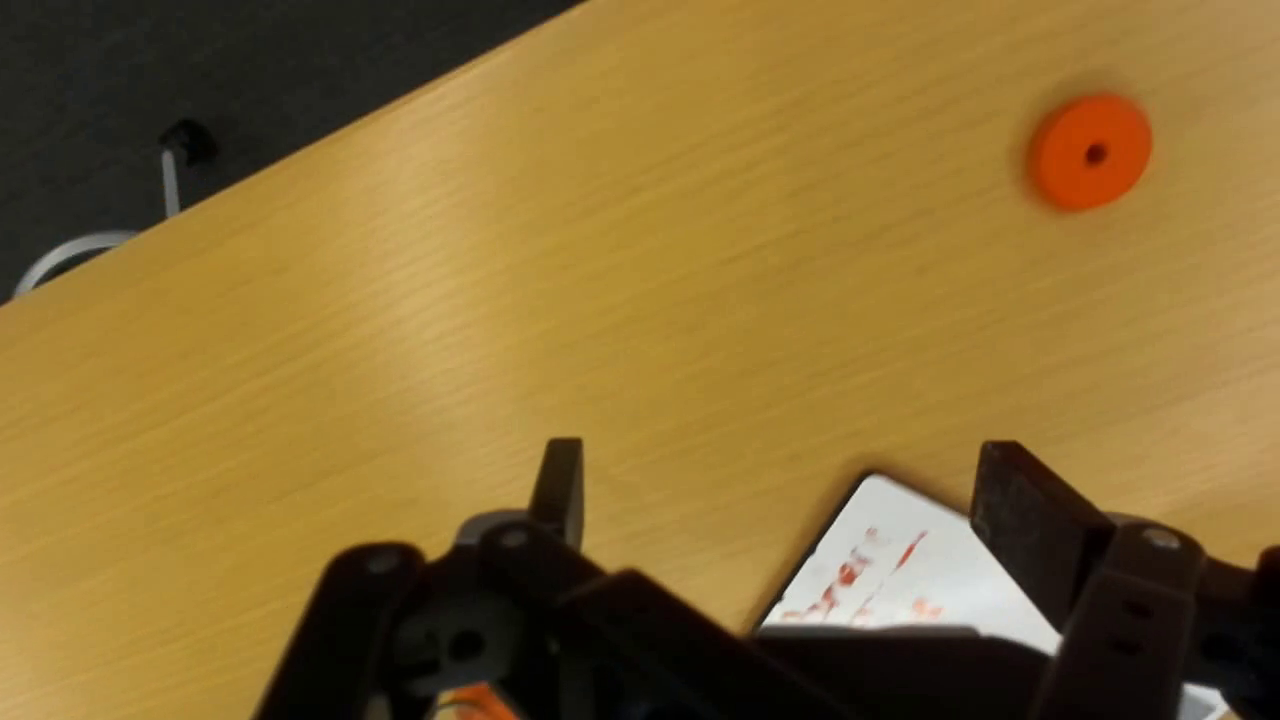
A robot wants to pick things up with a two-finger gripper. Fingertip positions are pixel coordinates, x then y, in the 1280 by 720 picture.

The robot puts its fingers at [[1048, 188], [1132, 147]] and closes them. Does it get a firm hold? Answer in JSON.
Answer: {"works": false, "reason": "too_narrow"}

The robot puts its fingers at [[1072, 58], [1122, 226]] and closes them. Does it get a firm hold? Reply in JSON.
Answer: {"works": true}

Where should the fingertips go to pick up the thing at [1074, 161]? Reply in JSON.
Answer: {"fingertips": [[1057, 236], [1111, 62]]}

